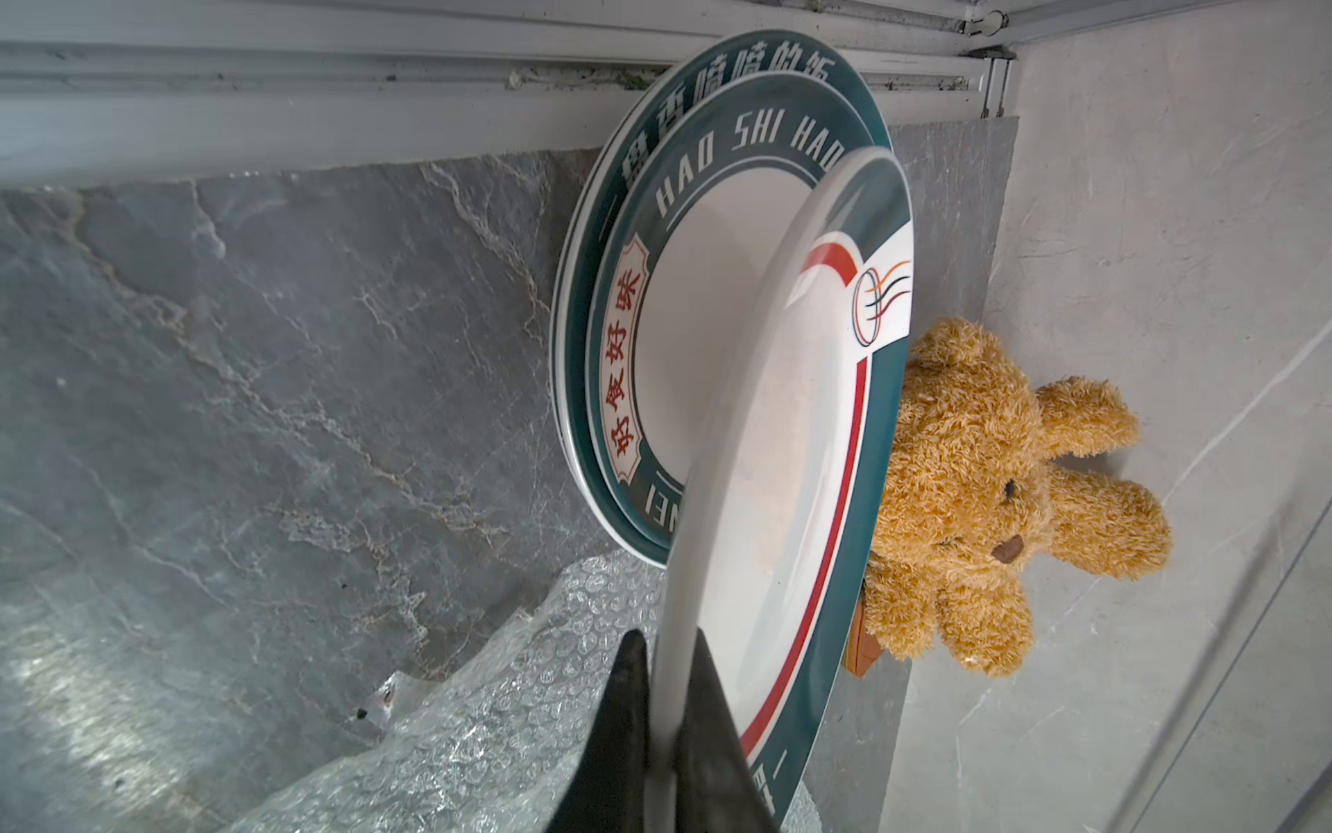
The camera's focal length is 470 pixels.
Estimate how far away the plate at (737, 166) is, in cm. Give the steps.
Actual size ≈ 14.2 cm
Edges: (598, 474), (797, 73)
Apparent size = √((797 − 598)² + (474 − 73)²) = 448 px
Depth = focal length × actual size / apparent size = 470 × 14.2 / 448 = 14.9 cm
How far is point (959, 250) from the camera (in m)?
0.354
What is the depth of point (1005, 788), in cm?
63.2
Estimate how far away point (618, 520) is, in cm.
15.6
